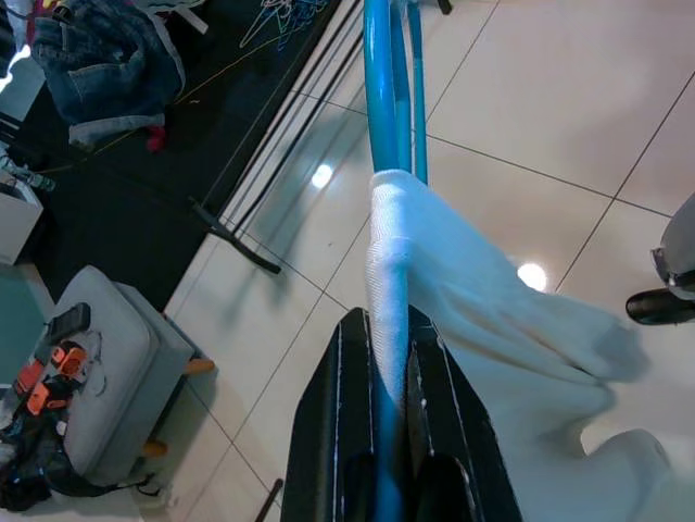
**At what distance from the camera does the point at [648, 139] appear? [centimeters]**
89.8cm

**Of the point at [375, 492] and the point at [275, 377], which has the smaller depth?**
The point at [375, 492]

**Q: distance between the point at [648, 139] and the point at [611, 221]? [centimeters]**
18.8cm

